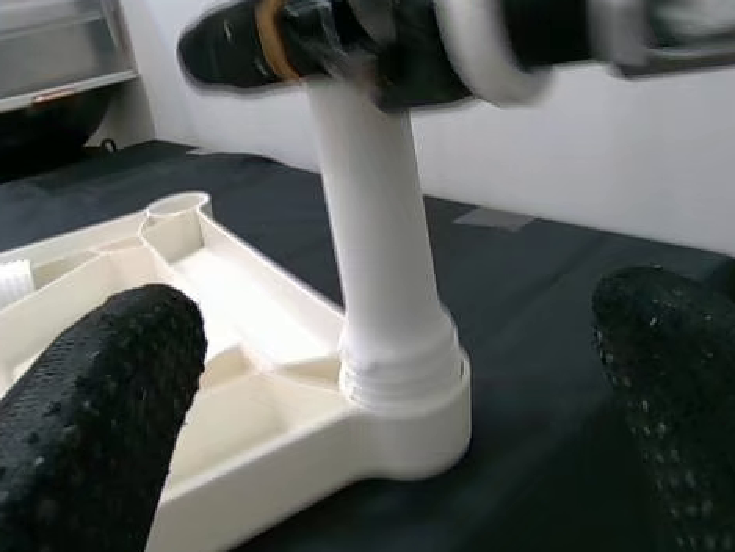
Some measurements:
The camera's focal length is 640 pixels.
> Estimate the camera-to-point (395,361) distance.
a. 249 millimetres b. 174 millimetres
a
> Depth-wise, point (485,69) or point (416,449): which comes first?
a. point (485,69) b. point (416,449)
a
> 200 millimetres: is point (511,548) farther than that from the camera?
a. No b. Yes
b
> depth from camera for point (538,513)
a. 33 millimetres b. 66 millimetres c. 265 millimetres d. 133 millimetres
c
